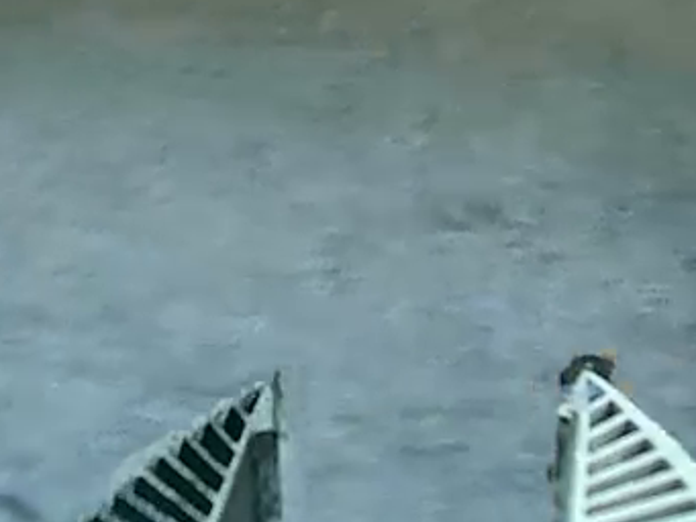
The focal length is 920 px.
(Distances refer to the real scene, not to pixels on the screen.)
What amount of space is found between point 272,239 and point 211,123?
69 millimetres

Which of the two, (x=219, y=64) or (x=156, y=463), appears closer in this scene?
(x=156, y=463)

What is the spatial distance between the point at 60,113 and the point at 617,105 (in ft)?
0.719

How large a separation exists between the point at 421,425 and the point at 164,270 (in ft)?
0.346

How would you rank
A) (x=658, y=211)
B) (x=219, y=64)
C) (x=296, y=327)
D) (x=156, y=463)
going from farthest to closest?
(x=219, y=64) > (x=658, y=211) > (x=296, y=327) > (x=156, y=463)

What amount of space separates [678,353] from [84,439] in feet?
0.584

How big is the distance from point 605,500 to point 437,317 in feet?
0.623

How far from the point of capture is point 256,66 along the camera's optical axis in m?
0.382

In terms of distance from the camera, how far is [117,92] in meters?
0.378

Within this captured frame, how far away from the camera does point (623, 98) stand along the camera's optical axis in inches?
13.87

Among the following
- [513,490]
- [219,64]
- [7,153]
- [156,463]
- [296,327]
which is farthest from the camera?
[219,64]

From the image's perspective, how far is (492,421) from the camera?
0.266 m

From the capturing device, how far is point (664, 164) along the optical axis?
1.078 ft

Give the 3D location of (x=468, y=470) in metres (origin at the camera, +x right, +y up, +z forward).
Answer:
(0.033, -0.058, 0.257)

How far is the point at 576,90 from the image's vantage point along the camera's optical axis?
0.357 m

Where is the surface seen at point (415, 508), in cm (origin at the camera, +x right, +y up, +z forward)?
(1.8, -6.7, 25.1)

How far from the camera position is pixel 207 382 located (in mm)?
282

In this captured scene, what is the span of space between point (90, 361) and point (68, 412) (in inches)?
0.75

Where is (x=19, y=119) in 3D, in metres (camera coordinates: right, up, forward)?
(-0.134, 0.058, 0.371)

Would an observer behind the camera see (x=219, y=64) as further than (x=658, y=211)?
Yes

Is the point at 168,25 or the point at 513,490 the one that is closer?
the point at 513,490

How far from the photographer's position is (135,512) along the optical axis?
0.103m

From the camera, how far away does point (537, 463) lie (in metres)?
0.257
